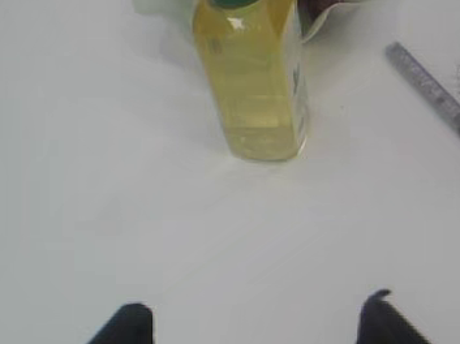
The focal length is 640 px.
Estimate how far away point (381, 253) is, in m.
0.436
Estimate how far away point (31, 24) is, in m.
0.621
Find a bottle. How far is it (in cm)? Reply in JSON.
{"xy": [245, 25], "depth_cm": 38.3}
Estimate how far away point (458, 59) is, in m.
0.517
